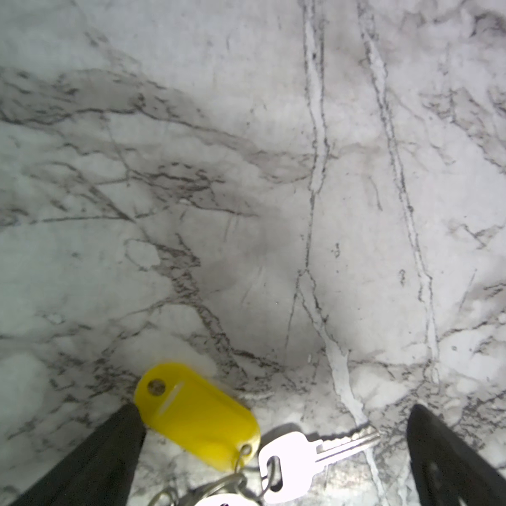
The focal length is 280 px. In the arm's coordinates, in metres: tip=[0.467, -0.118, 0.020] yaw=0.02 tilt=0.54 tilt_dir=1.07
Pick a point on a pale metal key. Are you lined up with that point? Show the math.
Pale metal key: pixel (292, 456)
Where the gripper would land: (257, 400)
Offset right in the picture ≈ 0.015 m
Offset up in the picture ≈ -0.022 m
Picture right, in the arm's axes = (cos(yaw), sin(yaw)) = (cos(0.02), sin(0.02)) = (1.000, 0.020)
Picture up, in the arm's axes = (-sin(yaw), cos(yaw)) = (-0.020, 1.000)
Move = offset right · picture right + offset up · picture up = 0.015 · (1.000, 0.020) + (-0.022) · (-0.020, 1.000) = (0.015, -0.022) m
Goal = tip + move = (0.467, -0.118) + (0.015, -0.022) = (0.482, -0.140) m
Length of the move = √(0.015² + (-0.022)²) = 0.027 m
Lined up (within 0.02 m)? 0.027 ≥ 0.02, so no
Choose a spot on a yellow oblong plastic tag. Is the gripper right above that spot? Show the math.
Yellow oblong plastic tag: pixel (197, 412)
Where the gripper would land: (257, 400)
Offset right in the picture ≈ -0.022 m
Offset up in the picture ≈ 0.001 m
Picture right, in the arm's axes = (cos(yaw), sin(yaw)) = (cos(0.02), sin(0.02)) = (1.000, 0.020)
Picture up, in the arm's axes = (-sin(yaw), cos(yaw)) = (-0.020, 1.000)
Move = offset right · picture right + offset up · picture up = -0.022 · (1.000, 0.020) + 0.001 · (-0.020, 1.000) = (-0.022, 0.001) m
Goal = tip + move = (0.467, -0.118) + (-0.022, 0.001) = (0.445, -0.117) m
Length of the move = √((-0.022)² + 0.001²) = 0.022 m
Lined up (within 0.02 m)? 0.022 ≥ 0.02, so no
